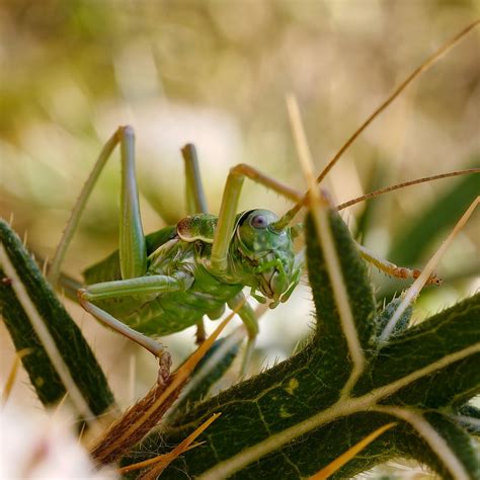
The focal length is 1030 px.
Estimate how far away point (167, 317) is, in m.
0.12
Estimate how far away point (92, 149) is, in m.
0.17
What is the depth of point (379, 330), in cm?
7.6
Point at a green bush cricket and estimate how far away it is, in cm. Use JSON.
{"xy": [191, 257], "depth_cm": 11.8}
